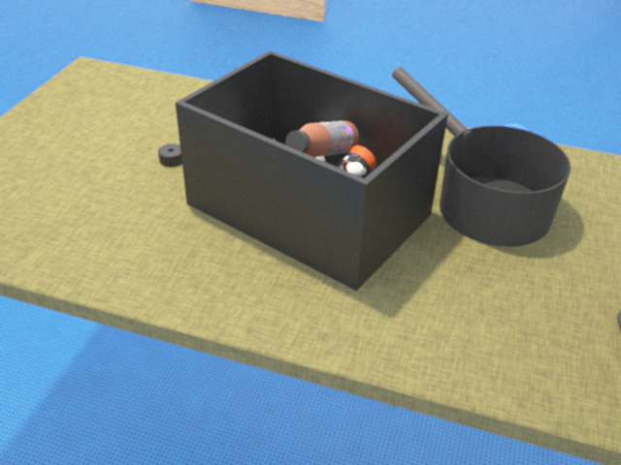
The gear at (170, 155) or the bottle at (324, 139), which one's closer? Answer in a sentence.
The bottle at (324, 139) and the gear at (170, 155) differ in depth, and the closer of them is the bottle.
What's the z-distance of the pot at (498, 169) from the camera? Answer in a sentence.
The distance from the camera to the pot at (498, 169) is 42.7 in.
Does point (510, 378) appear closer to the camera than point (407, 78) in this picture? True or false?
true
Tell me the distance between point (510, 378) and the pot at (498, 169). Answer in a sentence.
The pot at (498, 169) lies at a distance from point (510, 378) of about 15.6 in.
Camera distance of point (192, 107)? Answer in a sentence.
Relative to the camera, point (192, 107) sits at a depth of 36.0 in.
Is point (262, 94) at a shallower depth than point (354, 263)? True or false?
false
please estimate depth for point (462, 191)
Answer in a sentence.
Point (462, 191) is at a depth of 37.6 in.
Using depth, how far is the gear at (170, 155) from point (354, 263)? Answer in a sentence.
The distance separating the gear at (170, 155) and point (354, 263) is roughly 15.2 in.
